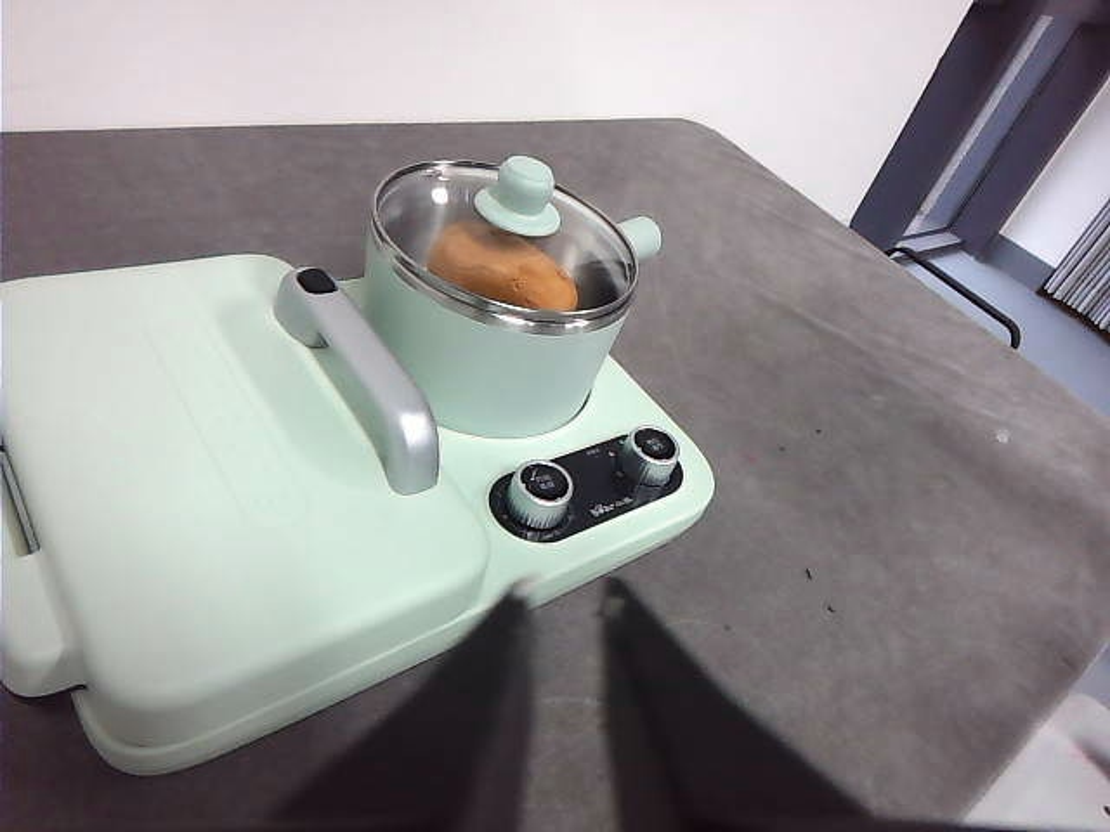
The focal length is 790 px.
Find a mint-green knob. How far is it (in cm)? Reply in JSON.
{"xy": [517, 207], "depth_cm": 42.6}
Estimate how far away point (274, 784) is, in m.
0.345
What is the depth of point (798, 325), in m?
0.778
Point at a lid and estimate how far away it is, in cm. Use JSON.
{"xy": [453, 221], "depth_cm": 48.4}
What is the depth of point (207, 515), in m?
0.330
